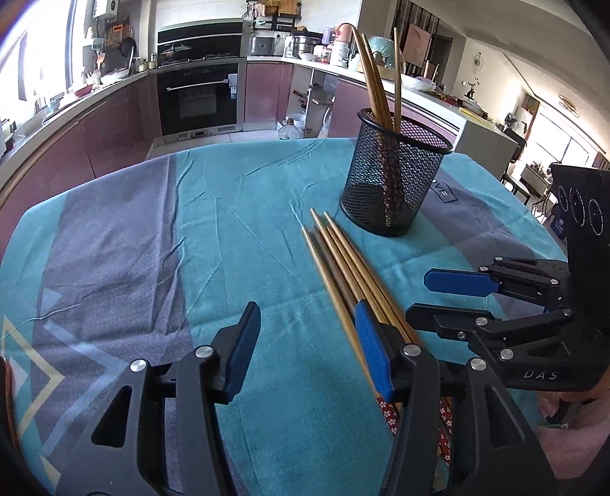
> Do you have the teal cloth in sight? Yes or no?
Yes.
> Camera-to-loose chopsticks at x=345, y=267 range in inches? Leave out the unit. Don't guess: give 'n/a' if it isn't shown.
6.7
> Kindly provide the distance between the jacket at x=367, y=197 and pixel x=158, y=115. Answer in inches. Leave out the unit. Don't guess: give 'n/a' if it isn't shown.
n/a
